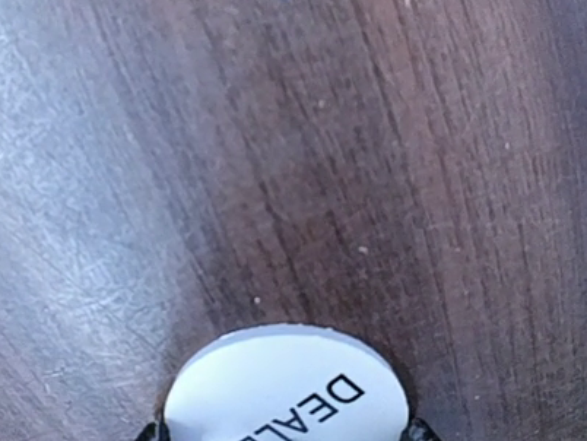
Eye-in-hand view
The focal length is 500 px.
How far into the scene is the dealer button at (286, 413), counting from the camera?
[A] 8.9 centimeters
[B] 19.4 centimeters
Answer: A
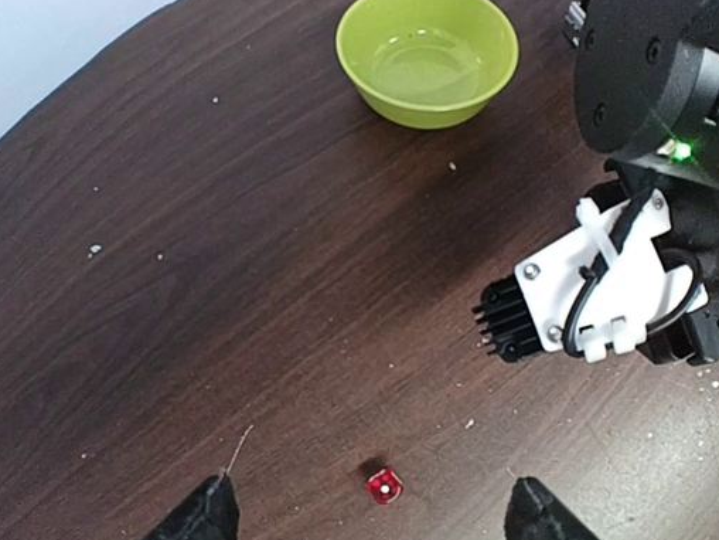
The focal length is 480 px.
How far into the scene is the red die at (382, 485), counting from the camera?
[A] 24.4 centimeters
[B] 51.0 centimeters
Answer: A
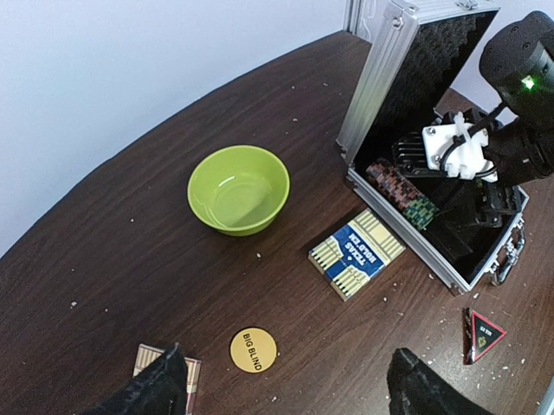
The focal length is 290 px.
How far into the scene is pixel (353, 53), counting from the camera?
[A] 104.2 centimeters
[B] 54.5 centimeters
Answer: B
